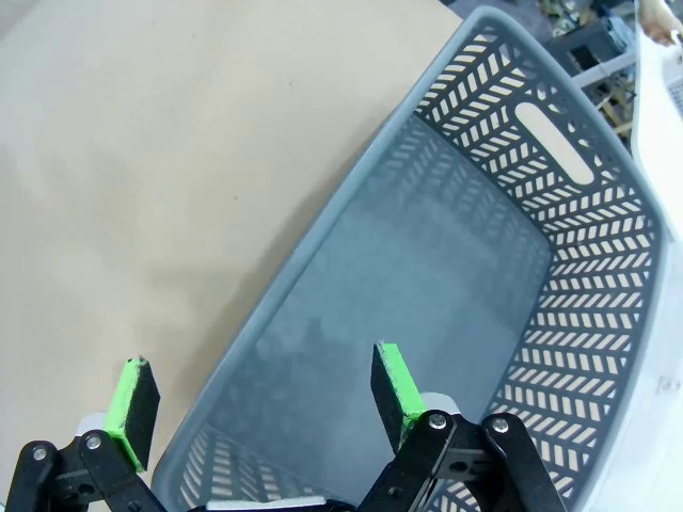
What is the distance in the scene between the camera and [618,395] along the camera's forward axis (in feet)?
0.641

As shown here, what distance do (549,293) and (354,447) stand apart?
213 millimetres

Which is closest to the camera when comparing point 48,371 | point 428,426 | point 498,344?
point 428,426

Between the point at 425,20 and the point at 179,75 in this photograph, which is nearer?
the point at 179,75

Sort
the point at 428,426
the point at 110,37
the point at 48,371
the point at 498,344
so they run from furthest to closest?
the point at 498,344 > the point at 110,37 > the point at 48,371 > the point at 428,426

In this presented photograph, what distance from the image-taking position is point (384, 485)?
76mm

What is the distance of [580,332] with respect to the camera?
25.7 cm

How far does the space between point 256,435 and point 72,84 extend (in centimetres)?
28.1

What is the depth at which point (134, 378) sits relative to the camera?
112 millimetres

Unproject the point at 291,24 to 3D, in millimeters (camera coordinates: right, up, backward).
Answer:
(-40, 197, -273)

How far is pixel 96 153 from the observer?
0.218 m

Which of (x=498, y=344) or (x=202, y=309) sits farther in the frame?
(x=498, y=344)

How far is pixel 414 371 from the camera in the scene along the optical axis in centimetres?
27.4

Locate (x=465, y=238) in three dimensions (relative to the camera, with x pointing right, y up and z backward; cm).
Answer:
(10.0, 2.2, -30.0)

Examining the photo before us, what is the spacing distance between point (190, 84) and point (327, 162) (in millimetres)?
116

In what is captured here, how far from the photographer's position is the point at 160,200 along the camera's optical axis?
9.12 inches

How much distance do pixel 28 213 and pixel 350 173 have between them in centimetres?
22.0

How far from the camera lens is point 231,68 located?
0.833ft

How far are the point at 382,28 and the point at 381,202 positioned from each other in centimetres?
16.8

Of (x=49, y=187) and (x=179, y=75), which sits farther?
(x=179, y=75)

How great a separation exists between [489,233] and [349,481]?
22.5cm

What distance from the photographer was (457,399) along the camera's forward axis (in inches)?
11.16

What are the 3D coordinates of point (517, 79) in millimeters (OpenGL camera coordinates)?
(116, 123, -217)
